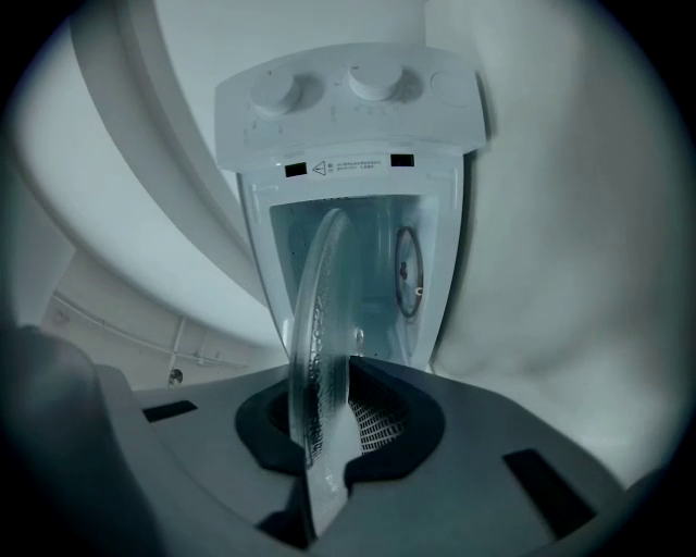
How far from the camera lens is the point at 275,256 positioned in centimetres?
18.5

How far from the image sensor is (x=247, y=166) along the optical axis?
128mm

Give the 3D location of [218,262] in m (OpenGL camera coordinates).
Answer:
(-0.542, 0.057, -0.585)

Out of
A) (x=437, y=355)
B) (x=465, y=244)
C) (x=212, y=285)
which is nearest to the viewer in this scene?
(x=465, y=244)

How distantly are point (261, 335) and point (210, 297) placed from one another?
1072 millimetres

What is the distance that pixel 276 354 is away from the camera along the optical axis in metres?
2.74

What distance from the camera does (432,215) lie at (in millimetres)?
172

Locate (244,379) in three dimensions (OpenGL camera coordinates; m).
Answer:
(-0.051, -0.051, -0.066)

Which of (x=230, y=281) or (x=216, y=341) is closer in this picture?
(x=230, y=281)

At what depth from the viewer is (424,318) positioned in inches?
8.46

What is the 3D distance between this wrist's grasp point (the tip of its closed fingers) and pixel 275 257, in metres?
0.14

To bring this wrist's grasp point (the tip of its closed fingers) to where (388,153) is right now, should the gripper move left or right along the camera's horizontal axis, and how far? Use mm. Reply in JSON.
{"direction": "right", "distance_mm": 41}

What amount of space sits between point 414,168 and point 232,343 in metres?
3.26

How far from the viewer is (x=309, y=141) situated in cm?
11.1

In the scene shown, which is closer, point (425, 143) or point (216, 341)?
point (425, 143)

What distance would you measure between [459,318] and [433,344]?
63 mm

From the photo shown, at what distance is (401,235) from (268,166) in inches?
10.60

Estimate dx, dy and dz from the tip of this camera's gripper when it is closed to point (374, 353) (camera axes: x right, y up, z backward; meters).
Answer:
(0.063, -0.108, -0.219)

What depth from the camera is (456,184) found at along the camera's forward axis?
0.440 ft

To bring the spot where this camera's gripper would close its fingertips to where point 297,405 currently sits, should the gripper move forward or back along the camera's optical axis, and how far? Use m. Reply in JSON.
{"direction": "back", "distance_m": 0.040}

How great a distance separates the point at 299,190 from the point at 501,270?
209 mm

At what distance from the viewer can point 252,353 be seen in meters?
2.79

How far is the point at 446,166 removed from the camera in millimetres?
124

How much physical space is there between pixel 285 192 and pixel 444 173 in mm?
158

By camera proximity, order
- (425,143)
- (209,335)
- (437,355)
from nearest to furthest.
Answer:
1. (425,143)
2. (437,355)
3. (209,335)

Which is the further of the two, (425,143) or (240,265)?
(240,265)

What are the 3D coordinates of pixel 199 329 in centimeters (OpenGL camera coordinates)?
(-202.8, -72.2, -175.1)
